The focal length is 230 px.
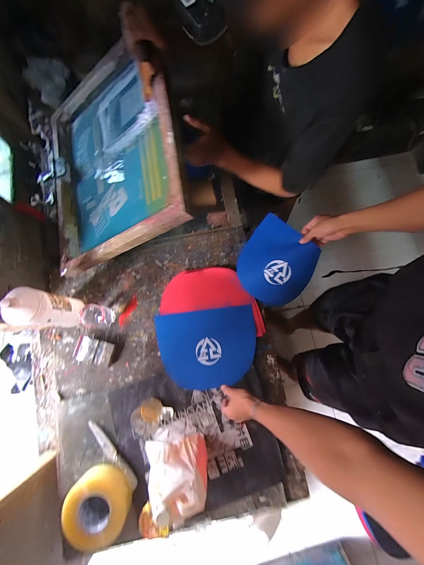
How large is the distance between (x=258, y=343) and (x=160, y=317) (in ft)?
1.01

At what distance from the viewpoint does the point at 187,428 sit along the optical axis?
642 millimetres

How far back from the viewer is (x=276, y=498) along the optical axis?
0.61 metres

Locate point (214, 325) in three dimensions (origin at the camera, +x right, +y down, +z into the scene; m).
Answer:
(0.009, 0.132, 0.702)

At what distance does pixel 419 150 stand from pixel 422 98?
274 millimetres

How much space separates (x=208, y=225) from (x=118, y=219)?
2.465ft

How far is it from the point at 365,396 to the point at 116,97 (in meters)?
0.97

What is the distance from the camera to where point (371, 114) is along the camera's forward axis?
4.330 ft

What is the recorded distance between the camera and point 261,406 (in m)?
0.47

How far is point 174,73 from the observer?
2.352ft

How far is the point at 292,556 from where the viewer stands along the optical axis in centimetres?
109.4

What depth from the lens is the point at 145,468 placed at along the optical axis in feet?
2.02

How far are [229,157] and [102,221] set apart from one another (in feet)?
1.28

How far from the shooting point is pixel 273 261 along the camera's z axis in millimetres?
690

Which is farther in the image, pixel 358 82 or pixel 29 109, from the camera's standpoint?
pixel 358 82

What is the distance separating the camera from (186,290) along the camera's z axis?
0.72 m

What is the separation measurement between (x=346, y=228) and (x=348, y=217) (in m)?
0.03

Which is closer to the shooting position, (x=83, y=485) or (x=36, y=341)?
(x=83, y=485)

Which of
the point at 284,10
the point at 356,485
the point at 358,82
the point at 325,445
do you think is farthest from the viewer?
the point at 358,82

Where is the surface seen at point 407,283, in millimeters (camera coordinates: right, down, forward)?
(283, 2, 334)

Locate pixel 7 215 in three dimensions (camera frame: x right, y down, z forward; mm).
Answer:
(-618, -201, 696)

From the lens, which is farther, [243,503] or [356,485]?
[243,503]

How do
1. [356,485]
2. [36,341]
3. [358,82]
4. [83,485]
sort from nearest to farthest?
[356,485] → [83,485] → [36,341] → [358,82]
